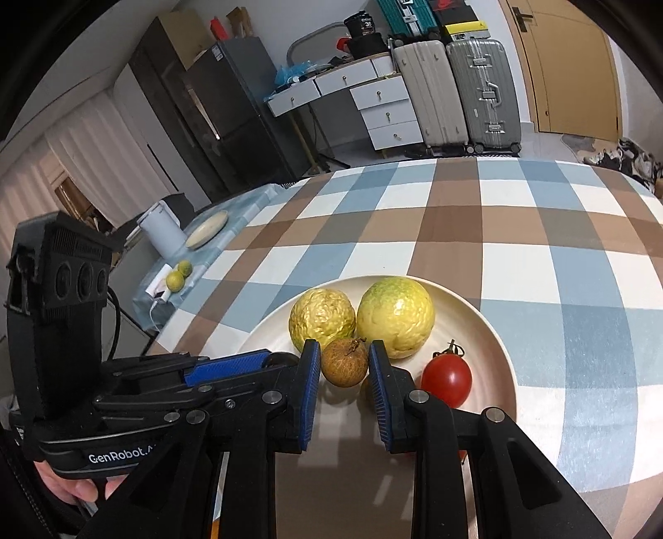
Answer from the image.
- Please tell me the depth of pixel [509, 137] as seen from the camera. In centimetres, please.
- 139.1 cm
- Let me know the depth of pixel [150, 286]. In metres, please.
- 0.782 m
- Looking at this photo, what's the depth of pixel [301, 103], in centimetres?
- 182.4 cm
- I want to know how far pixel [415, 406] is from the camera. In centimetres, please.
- 7.3 cm
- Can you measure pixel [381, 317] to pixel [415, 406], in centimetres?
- 9.6 cm
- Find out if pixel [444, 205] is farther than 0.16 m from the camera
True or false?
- True
